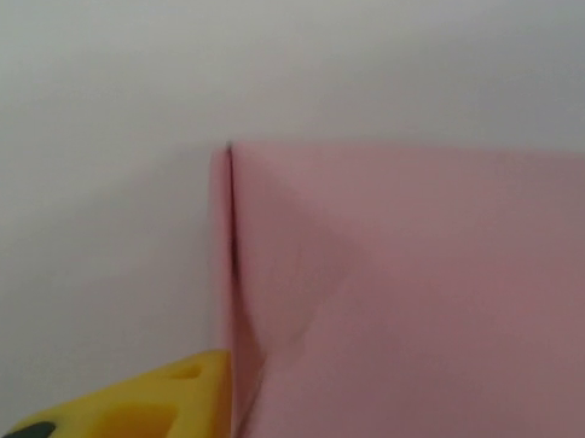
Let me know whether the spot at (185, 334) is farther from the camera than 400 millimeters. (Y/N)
N

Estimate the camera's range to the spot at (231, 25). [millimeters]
Estimated at 226 millimeters.

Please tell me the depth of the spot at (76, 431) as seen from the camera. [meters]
Somewhere near 0.062 meters.

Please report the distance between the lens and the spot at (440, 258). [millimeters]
I'd say 178 millimeters.

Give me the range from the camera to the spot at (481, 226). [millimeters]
192 millimeters from the camera.

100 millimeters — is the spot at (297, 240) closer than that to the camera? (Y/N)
N

